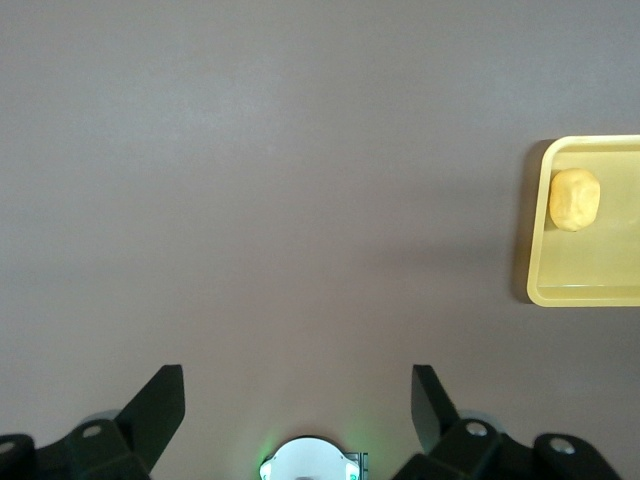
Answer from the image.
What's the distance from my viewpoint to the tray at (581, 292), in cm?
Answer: 62.6cm
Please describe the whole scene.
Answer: A smooth grey surface fills most of the view and is largely empty. At the right, a shallow yellow tray, partly cut off by the edge of the photo, contains a single pale yellow, potato-like object. Two black gripper fingers enter from the bottom corners, with a white, rounded device casting a faint green glow between them.
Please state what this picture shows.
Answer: The picture shows a plain grey surface with a yellow tray holding a rounded, pale yellow object at the right, and parts of a gripper along the bottom edge.
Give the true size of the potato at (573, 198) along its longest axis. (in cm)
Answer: 9.2cm
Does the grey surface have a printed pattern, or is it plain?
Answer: The grey surface is plain, with no printed pattern.
